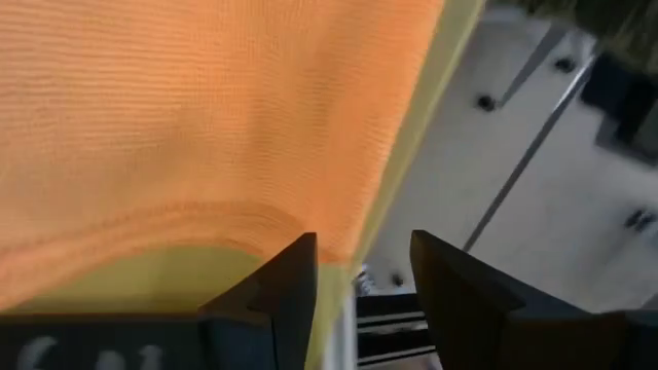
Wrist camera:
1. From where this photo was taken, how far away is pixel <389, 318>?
28 centimeters
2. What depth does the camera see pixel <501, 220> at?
175 centimeters
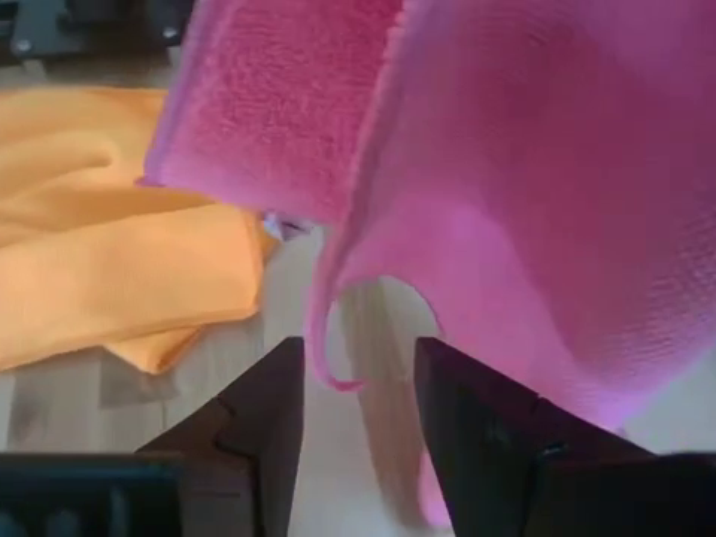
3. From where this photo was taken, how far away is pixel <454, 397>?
8 centimeters
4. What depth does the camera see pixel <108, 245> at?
25 centimeters
